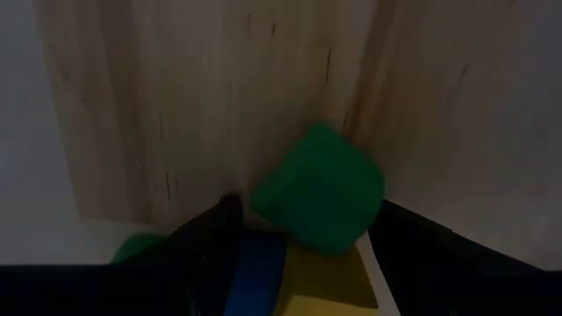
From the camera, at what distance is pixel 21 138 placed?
3.48 inches

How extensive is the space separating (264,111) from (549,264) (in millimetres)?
135

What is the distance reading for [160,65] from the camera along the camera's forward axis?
7.9 centimetres

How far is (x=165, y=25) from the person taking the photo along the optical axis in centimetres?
7.5

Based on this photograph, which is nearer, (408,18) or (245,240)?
(408,18)

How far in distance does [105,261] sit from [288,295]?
3.24 inches

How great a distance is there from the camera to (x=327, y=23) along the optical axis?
75 millimetres

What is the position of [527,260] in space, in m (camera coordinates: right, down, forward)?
(0.102, 0.041, 0.117)

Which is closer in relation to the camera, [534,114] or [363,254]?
[534,114]

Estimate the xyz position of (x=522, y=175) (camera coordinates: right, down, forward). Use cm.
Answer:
(8.4, 0.5, 9.8)

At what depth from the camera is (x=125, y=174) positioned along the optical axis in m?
0.095

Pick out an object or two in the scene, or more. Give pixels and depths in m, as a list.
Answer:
- green block (318, 188): 0.083 m

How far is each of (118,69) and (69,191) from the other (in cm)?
4.9

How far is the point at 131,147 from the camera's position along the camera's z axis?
9.1 centimetres

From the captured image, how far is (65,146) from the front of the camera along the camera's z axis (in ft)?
0.295

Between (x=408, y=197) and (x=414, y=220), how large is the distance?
2.1 cm

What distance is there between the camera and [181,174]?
0.312 feet
